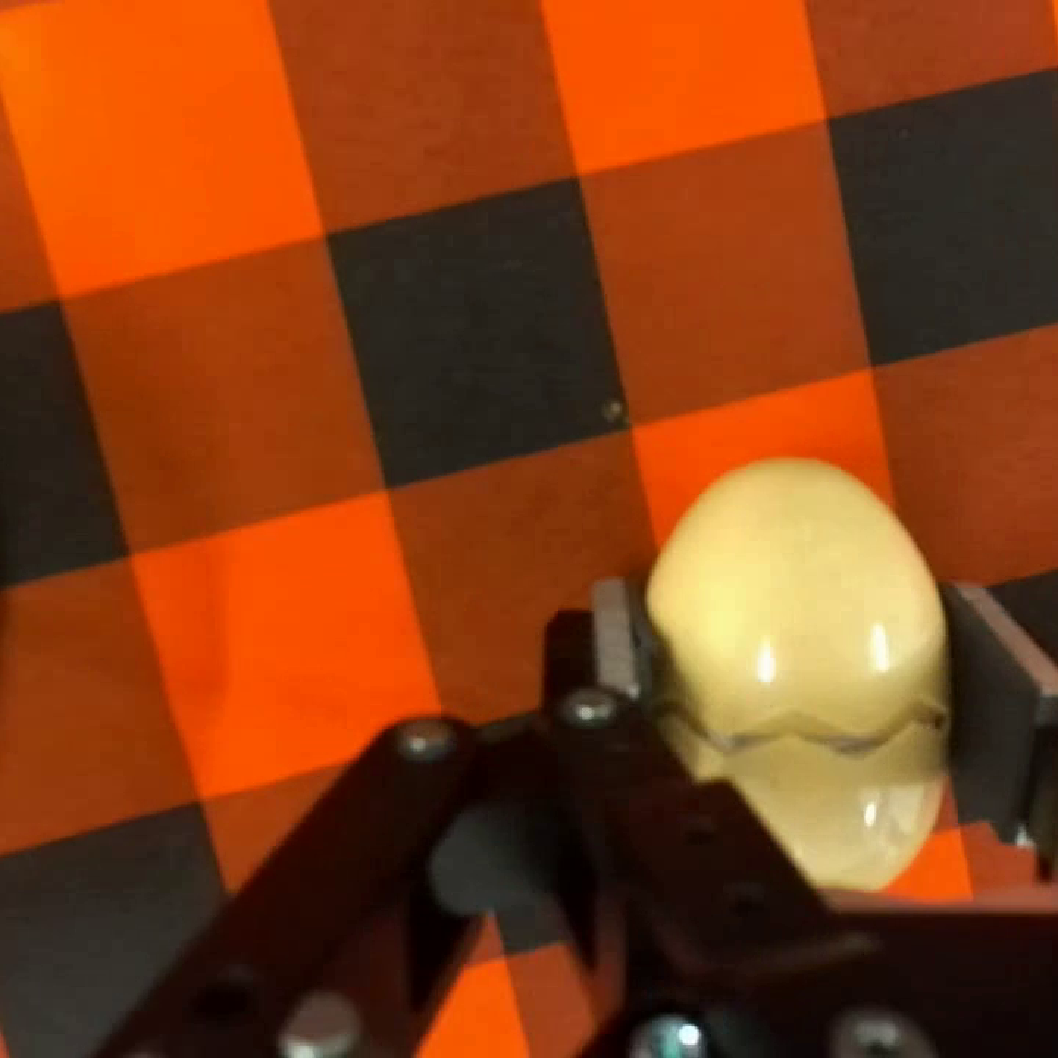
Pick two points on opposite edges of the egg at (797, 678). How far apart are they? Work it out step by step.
Actual size ≈ 4.0 cm
Opposite edges: (666, 696), (946, 658)
Size in the image = √((946 − 666)² + (696 − 658)²) = 283 px
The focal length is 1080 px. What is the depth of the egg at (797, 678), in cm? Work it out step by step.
Distance from the camera = focal length × actual size ÷ size in the image = 1080 × 4.0 ÷ 283 = 15.3 cm
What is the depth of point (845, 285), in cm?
18.1
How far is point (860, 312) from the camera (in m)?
0.182
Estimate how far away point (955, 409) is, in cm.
18.5
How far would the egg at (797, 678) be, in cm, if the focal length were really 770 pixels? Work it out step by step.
Distance from the camera = focal length × actual size ÷ size in the image = 770 × 4.0 ÷ 283 = 10.9 cm
